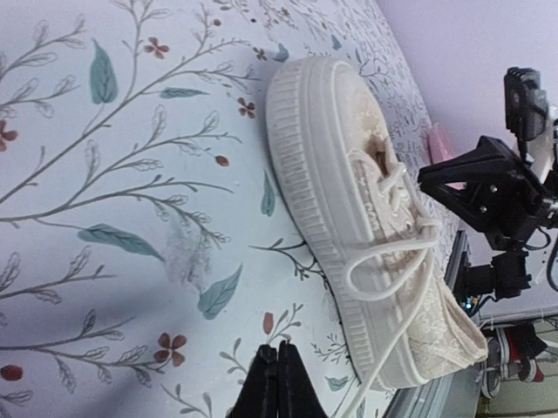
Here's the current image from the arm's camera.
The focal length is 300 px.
please estimate depth for the point at column 75, row 355
Use millimeters. A rough figure will do. Spell it out.

seventy-six millimetres

Range to the point at column 139, row 133? Use millimeters. A rough figure will do. Spell it out.

one hundred fourteen millimetres

From the camera's point of view, is the point at column 323, row 19 more than 160 millimetres away? Write 1 for yes and 0 for no.

1

the point at column 84, row 218 or the point at column 305, row 32 nearer to camera

the point at column 84, row 218

For the point at column 186, row 133 and the point at column 271, row 30, whose distance to the camera is larger?

the point at column 271, row 30

